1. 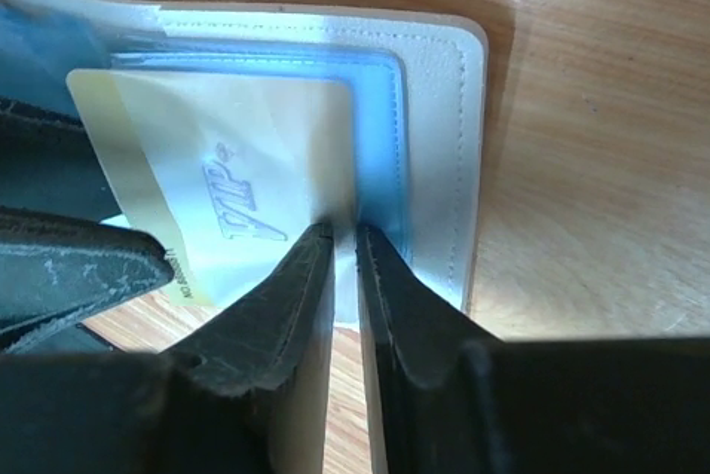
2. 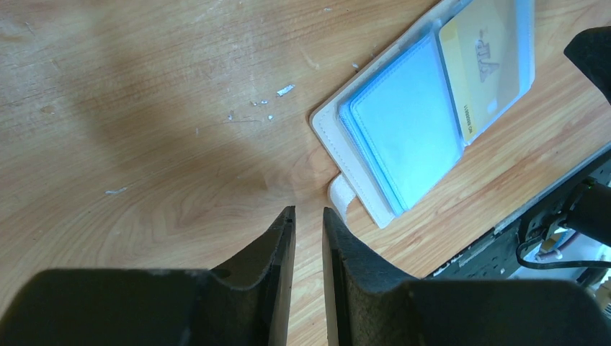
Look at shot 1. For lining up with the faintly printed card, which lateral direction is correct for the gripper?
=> left
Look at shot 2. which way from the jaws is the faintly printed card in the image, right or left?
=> right
